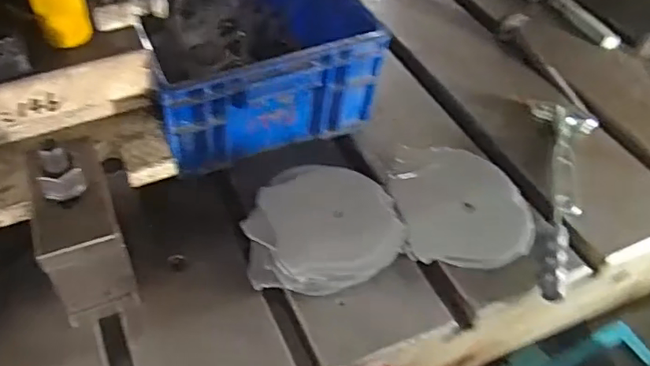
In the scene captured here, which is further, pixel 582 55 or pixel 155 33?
pixel 582 55

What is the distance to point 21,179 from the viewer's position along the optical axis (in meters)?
0.57

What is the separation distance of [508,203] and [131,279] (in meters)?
0.46

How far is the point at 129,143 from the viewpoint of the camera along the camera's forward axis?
25.34 inches

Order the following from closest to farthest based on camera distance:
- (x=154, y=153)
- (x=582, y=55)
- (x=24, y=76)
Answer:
(x=24, y=76), (x=154, y=153), (x=582, y=55)

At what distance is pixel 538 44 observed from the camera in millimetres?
1102

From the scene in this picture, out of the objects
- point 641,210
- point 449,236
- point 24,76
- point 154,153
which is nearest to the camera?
point 24,76

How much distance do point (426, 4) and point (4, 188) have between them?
2.829 ft

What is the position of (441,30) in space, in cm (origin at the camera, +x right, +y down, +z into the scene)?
(21.2, -29.1, 108.7)

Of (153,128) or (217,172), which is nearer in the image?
(153,128)

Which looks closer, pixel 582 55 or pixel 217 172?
pixel 217 172

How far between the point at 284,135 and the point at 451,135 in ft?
0.84

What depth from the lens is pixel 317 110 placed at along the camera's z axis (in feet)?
2.64

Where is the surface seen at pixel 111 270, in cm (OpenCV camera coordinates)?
(-23.4, 9.5, 56.9)

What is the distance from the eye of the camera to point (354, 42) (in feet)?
2.36

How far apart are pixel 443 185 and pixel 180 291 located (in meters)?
0.36

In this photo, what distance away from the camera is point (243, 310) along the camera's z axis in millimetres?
673

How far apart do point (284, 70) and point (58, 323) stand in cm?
41.4

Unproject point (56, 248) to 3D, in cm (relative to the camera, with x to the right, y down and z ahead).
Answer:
(-27.1, 6.7, 51.5)

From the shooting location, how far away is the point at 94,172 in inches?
22.26

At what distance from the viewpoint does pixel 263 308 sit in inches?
26.64

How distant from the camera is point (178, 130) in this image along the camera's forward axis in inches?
27.27

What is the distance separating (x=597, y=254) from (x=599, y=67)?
0.41 metres
